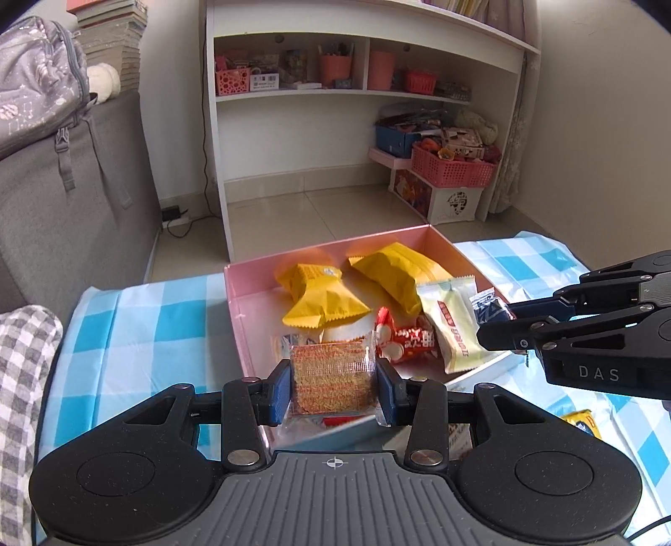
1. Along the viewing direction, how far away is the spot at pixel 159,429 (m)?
0.063 m
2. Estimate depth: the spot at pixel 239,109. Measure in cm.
94.4 cm
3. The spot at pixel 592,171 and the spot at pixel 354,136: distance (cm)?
92.7 cm
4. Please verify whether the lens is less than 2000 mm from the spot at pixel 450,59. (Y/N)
Y
